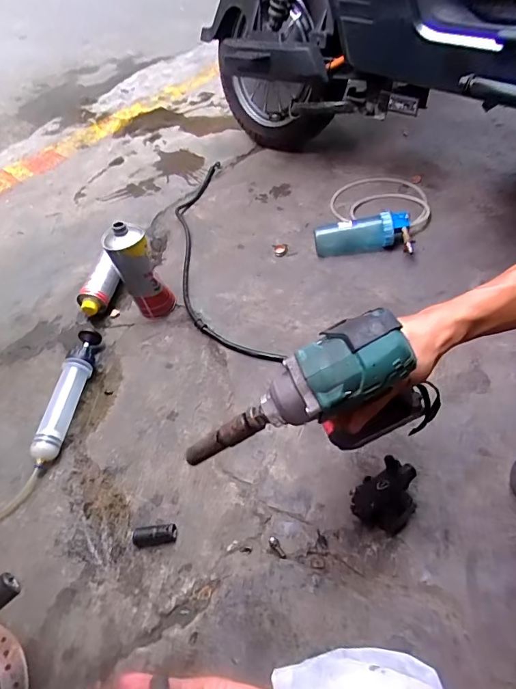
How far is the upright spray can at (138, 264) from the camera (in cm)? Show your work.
Edges: (113, 222), (167, 315)
Real size: about 21.7 cm
Apparent size = sqrt((167 - 113)^2 + (315 - 222)^2) = 108 px
Focal length: about 440 px
Depth = focal length * real size / apparent size = 440 * 21.7 / 108 = 88.4 cm
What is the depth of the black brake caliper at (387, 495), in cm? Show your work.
Edges: (407, 463), (370, 528)
Real size: about 10.2 cm
Apparent size = sqrt((407 - 370)^2 + (528 - 463)^2) = 75 px
Depth = focal length * real size / apparent size = 440 * 10.2 / 75 = 59.8 cm
